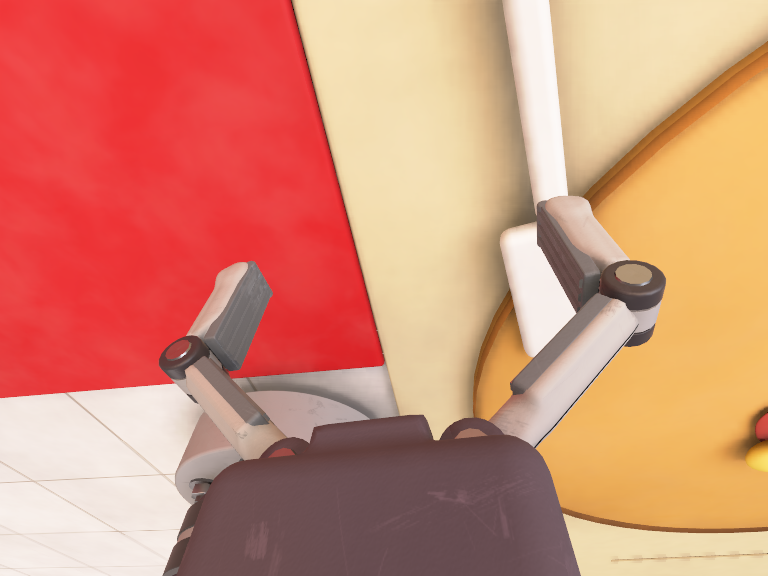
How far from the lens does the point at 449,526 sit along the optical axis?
4.8cm

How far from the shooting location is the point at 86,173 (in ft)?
0.601

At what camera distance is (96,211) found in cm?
19.6

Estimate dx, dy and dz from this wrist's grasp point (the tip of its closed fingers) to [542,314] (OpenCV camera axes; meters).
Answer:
(0.081, 0.027, 0.074)

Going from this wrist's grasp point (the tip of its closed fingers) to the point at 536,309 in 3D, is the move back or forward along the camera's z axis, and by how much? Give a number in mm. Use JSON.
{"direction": "forward", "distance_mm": 73}

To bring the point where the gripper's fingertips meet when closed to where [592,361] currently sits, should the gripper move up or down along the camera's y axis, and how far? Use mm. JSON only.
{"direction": "down", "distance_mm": 27}

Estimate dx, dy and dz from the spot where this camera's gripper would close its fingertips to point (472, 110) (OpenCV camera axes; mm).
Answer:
(35, -62, 34)

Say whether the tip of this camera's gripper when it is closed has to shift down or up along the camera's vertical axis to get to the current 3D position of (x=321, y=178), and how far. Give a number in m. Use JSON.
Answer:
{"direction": "up", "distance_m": 0.039}

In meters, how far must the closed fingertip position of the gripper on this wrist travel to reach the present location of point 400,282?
0.097

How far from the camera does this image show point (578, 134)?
0.168m

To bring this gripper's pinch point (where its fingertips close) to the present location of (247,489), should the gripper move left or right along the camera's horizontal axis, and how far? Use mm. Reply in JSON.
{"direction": "left", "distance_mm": 23}

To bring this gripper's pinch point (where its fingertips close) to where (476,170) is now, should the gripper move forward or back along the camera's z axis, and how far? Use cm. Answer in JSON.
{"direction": "forward", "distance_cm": 5.1}

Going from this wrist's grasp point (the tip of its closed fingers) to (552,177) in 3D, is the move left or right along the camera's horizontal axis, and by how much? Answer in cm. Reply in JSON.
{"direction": "right", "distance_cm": 6.7}

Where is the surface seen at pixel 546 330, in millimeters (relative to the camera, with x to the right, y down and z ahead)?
(89, 23, 210)

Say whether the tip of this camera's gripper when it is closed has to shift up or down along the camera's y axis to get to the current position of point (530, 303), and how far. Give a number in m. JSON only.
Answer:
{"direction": "down", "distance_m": 0.021}

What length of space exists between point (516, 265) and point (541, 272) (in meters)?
0.013

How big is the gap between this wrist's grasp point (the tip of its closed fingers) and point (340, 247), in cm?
8.2

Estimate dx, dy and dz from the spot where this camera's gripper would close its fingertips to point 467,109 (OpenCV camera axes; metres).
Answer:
(0.033, -0.063, 0.034)

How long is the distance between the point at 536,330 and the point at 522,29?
142 mm
